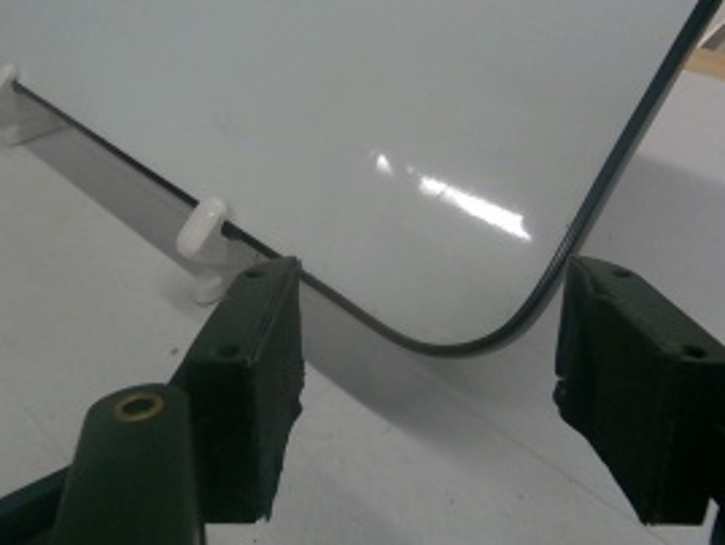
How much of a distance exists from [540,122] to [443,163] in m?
0.030

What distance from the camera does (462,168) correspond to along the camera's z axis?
0.557 ft

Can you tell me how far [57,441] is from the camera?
18.2 cm

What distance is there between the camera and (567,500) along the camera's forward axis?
6.41 inches

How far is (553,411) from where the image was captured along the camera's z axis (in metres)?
0.184

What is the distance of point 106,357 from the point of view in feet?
0.673

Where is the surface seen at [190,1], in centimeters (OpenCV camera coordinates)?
(-7.1, -11.3, 24.4)

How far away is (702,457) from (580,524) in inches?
3.93

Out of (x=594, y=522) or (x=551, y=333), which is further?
(x=551, y=333)

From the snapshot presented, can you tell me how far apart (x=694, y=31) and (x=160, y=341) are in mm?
190

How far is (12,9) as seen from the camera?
0.310 metres

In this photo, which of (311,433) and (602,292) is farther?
(311,433)

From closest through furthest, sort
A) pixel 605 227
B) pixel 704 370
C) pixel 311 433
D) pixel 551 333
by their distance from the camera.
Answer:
pixel 704 370, pixel 311 433, pixel 551 333, pixel 605 227

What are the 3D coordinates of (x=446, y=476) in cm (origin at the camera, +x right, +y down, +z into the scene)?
(2.4, 5.9, 16.9)

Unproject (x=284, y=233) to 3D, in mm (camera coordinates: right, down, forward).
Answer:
(-26, -13, 194)

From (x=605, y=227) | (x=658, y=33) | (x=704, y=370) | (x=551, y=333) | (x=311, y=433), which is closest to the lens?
(x=704, y=370)

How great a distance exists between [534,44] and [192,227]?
125 millimetres

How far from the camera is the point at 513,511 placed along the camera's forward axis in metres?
0.161

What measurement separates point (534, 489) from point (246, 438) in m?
0.119

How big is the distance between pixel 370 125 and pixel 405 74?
0.020 metres

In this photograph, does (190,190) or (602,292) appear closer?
(602,292)

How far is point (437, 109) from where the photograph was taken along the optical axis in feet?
0.584

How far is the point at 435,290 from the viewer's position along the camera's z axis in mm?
165
